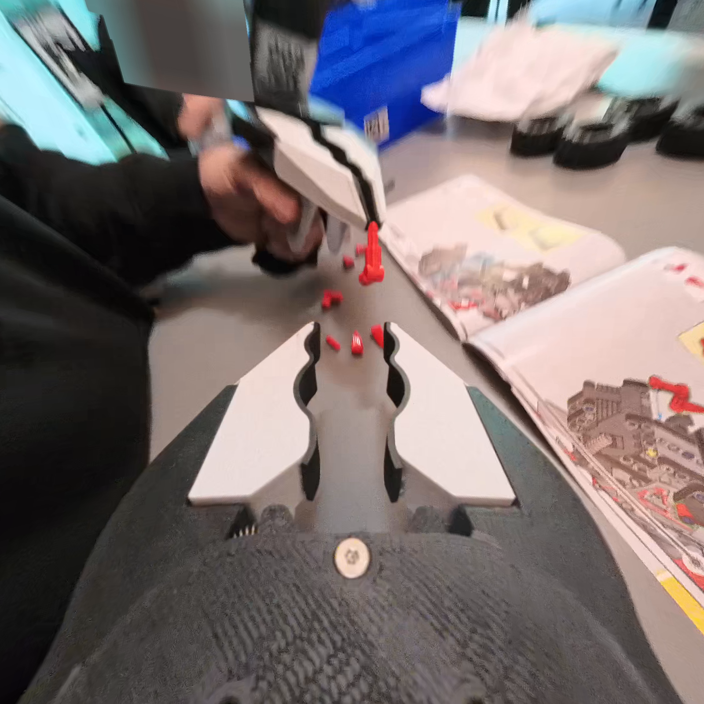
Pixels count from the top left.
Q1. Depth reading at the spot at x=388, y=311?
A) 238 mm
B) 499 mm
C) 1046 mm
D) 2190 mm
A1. A) 238 mm

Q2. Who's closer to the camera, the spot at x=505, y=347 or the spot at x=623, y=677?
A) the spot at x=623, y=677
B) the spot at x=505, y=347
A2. A) the spot at x=623, y=677

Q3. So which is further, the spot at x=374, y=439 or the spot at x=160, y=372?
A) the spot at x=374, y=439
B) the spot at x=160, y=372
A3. B) the spot at x=160, y=372

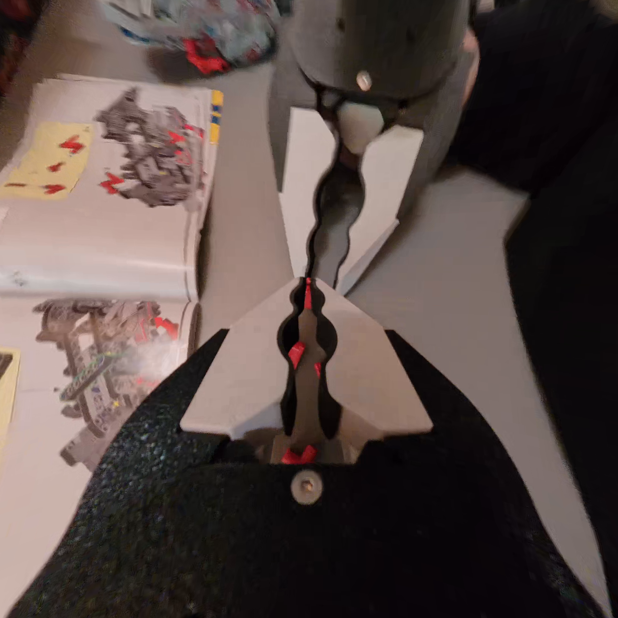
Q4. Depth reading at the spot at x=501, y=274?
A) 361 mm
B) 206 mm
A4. B) 206 mm

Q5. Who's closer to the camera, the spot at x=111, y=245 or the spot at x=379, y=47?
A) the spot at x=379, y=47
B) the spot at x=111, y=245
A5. A) the spot at x=379, y=47

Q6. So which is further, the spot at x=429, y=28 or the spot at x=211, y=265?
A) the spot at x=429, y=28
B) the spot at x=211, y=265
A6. B) the spot at x=211, y=265

